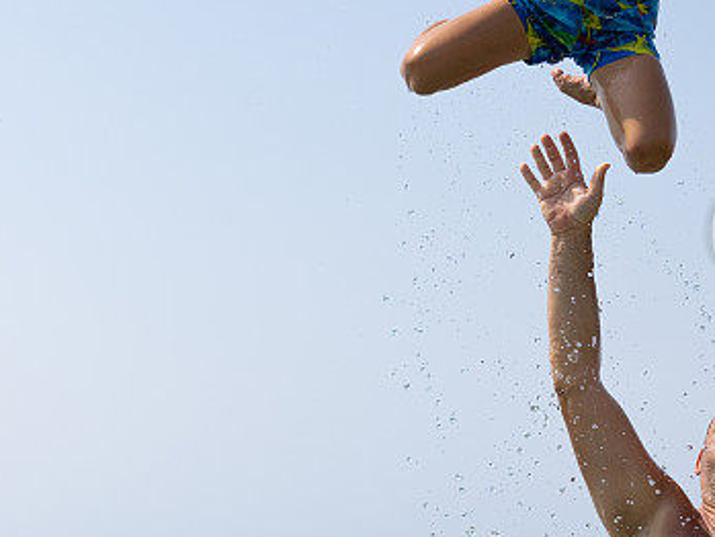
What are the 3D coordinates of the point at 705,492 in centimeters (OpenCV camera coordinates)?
(115, 74, 537)

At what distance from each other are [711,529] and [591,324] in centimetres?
78

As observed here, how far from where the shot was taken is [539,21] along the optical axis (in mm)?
5249

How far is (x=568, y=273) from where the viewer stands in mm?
5186

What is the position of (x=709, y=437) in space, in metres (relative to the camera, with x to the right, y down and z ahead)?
(1.16, 0.56, 5.35)

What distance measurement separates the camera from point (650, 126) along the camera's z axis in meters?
5.04

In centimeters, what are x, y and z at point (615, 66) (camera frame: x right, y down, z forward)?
(84, -66, 525)

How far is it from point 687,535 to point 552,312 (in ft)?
2.77

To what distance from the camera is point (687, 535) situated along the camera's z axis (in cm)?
524

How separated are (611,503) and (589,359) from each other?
491 millimetres

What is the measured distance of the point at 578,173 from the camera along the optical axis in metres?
5.31

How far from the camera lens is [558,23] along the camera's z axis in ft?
17.2

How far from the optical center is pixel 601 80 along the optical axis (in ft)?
17.5

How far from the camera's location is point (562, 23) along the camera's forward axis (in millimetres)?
5230

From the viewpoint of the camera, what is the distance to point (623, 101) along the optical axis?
5.16 meters
